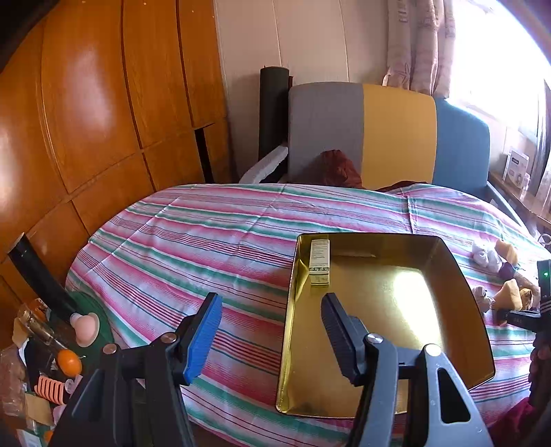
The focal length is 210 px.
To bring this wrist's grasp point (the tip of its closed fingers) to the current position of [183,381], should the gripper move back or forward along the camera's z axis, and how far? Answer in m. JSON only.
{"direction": "back", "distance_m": 0.075}

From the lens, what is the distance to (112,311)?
0.295m

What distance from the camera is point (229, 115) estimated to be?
128.6 centimetres

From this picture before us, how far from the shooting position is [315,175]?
39.52 inches

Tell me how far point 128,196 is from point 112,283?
520mm

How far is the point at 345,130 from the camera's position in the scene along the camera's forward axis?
87.1 cm

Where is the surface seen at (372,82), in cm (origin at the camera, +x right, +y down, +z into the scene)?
(58.0, -90.2, 85.7)

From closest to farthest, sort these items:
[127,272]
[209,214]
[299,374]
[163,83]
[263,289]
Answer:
[299,374]
[263,289]
[127,272]
[209,214]
[163,83]

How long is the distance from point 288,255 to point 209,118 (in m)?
1.129

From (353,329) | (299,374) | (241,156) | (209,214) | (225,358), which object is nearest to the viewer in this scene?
(353,329)

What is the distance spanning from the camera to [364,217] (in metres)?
0.455

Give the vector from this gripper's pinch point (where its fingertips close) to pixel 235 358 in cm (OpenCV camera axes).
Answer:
(-4.6, 12.1, 11.1)

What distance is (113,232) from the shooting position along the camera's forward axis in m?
0.532

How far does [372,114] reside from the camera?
784 mm

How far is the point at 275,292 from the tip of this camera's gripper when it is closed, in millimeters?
204

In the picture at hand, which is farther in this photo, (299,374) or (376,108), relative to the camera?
(376,108)

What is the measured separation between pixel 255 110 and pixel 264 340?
4.528 ft

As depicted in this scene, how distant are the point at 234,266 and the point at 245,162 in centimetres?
126.2

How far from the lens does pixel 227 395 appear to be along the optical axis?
0.200m

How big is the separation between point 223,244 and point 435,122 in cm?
107.1

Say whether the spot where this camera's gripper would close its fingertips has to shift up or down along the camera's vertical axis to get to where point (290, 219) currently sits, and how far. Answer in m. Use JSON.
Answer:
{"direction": "up", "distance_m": 0.079}

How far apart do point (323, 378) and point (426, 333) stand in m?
0.167

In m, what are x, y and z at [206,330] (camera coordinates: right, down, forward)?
(-0.029, 0.041, 0.087)

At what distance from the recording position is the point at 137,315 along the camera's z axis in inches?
11.79

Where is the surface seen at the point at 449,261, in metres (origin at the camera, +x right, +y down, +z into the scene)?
(0.303, 0.037, 0.261)

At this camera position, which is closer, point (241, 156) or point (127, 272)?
point (127, 272)
